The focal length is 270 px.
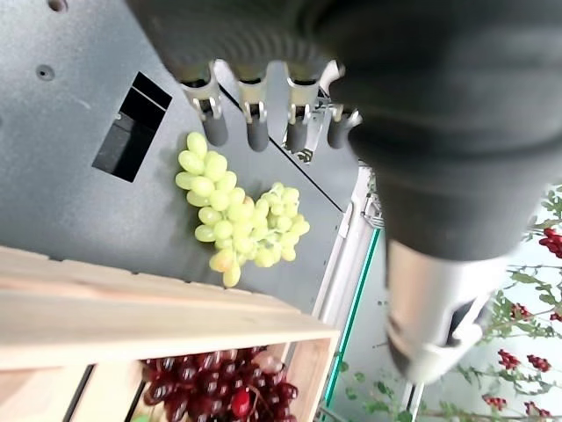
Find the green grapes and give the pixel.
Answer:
(238, 221)

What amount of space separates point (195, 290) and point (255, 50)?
26.2 cm

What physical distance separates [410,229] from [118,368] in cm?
30.7

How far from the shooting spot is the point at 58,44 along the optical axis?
0.633ft

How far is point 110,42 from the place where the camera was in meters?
0.219

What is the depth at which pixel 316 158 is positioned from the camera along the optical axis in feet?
1.655

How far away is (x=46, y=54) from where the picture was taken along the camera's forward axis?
0.621 ft

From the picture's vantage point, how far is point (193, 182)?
0.899 feet

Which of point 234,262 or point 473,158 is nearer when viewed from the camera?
point 473,158

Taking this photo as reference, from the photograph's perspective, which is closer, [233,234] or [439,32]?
[439,32]

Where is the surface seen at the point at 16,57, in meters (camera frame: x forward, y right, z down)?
(0.176, -0.176, -0.111)

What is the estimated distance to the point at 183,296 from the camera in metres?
0.252

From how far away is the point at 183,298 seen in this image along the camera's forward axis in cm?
24.5

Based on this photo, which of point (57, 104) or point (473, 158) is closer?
point (473, 158)

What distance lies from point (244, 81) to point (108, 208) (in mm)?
185

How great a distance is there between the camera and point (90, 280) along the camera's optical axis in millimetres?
197

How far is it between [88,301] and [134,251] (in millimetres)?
111

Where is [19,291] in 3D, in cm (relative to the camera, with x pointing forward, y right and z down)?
(13.9, -13.5, 3.2)
